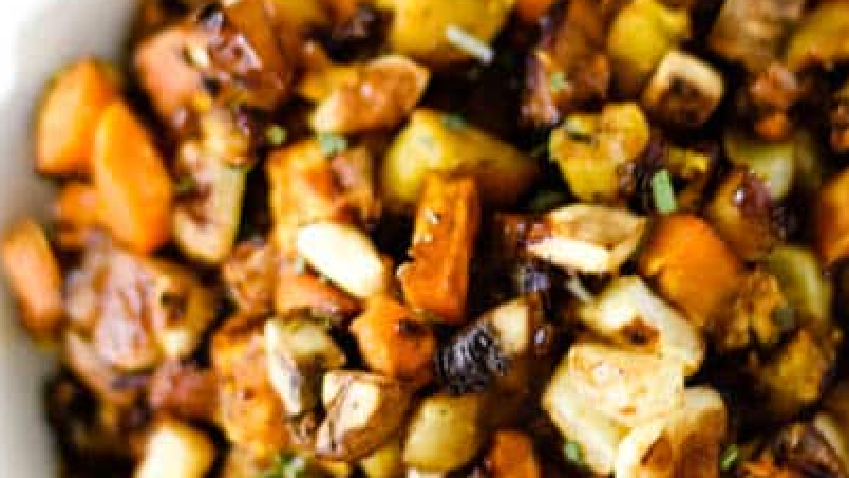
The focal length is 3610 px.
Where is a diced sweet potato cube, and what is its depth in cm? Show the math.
Location: (442, 248)
Opposite edges: (431, 316), (455, 176)
Span in the image = √((455 − 431)² + (316 − 176)²) = 142 px
Actual span ≈ 2.2 cm
Depth = focal length × actual span ÷ span in the image = 3610 × 2.2 ÷ 142 = 55.9 cm
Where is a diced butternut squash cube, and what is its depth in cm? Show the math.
Location: (450, 159)
Opposite edges: (385, 161), (533, 166)
Span in the image = √((533 − 385)² + (166 − 161)²) = 148 px
Actual span ≈ 2.4 cm
Depth = focal length × actual span ÷ span in the image = 3610 × 2.4 ÷ 148 = 58.5 cm
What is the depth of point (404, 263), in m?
0.573
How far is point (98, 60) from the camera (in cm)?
63.8
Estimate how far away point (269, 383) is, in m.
0.581
